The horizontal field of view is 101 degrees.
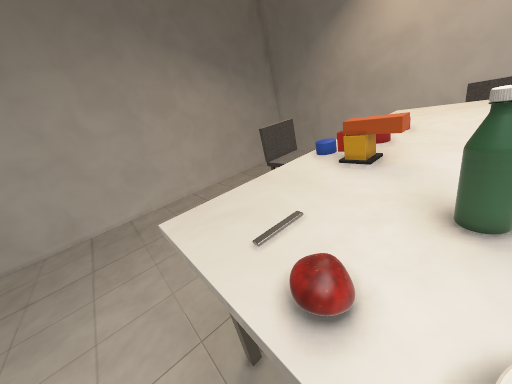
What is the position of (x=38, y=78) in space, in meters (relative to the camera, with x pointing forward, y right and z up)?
(2.080, -2.149, 1.122)

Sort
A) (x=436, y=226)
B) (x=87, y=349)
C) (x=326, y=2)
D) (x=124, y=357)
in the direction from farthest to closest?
1. (x=326, y=2)
2. (x=87, y=349)
3. (x=124, y=357)
4. (x=436, y=226)

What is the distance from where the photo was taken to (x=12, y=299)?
5.766 ft

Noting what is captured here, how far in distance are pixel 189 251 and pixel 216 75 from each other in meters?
3.330

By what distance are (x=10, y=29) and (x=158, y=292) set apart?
2.729 meters

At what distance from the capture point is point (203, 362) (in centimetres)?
96.7

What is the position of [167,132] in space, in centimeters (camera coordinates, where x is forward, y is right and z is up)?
(289.3, -121.6, 81.8)

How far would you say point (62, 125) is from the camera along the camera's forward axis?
224.0 centimetres

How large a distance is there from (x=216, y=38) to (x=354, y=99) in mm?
2182

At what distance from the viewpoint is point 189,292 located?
4.541 feet

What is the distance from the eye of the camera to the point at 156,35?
2629mm

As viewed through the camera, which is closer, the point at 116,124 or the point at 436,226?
the point at 436,226

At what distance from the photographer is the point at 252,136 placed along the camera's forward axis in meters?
3.780

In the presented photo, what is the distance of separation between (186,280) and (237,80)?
311.0 centimetres

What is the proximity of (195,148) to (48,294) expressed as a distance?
7.300 ft

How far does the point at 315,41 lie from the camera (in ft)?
9.807

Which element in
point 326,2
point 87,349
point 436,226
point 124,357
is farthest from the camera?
point 326,2

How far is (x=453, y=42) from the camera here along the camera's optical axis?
2014 mm

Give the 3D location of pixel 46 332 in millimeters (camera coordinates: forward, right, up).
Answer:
(1344, -1338, -897)

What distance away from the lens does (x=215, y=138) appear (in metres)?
3.345

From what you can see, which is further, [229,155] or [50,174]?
[229,155]

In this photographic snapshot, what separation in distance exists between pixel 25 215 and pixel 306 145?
387.0 centimetres
